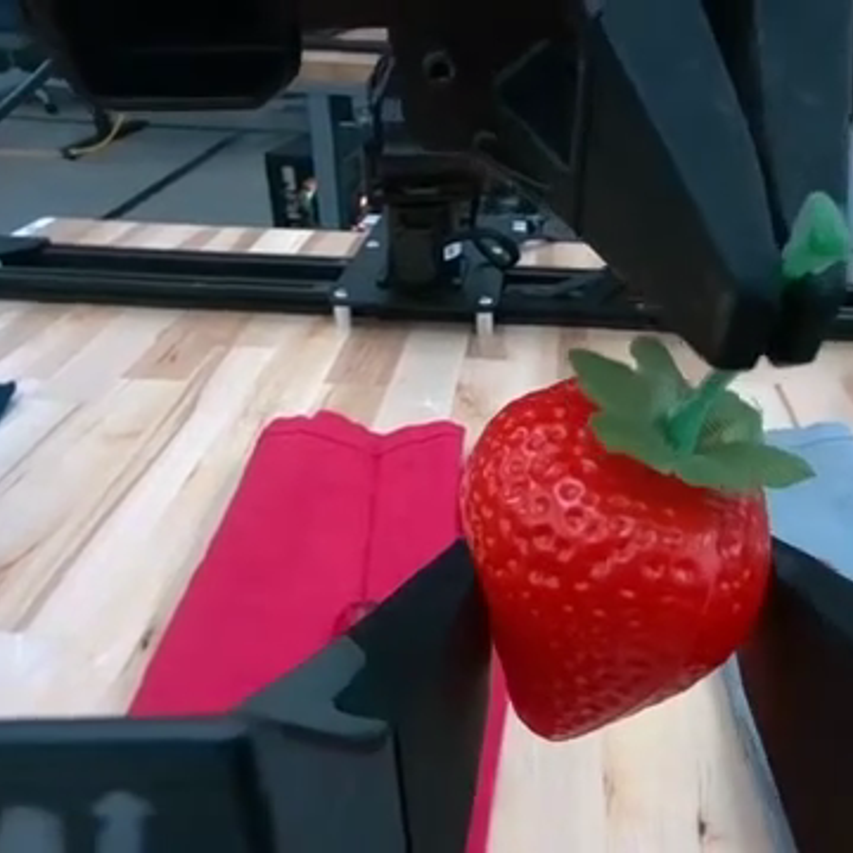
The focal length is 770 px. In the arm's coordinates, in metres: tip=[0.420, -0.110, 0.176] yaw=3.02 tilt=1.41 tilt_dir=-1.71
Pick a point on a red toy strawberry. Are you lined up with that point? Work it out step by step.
Red toy strawberry: pixel (607, 569)
Spot straight below the gripper: (609, 567)
Gap right in the image ~ -0.004 m
Gap up in the image ~ -0.022 m
Image right, in the arm's axes = (cos(yaw), sin(yaw)) = (cos(3.02), sin(3.02)) = (-0.993, 0.121)
Image up, in the arm's axes = (-sin(yaw), cos(yaw)) = (-0.121, -0.993)
Move = gap right * image right + gap up * image up = -0.004 * (-0.993, 0.121) + (-0.022) * (-0.121, -0.993) = (0.007, 0.021) m
Goal = tip + move = (0.420, -0.110) + (0.007, 0.021) = (0.427, -0.089) m
Distance to move = sqrt(0.007**2 + 0.021**2) = 0.022 m
Lined up (within 0.02 m)? 0.022 >= 0.02, so no
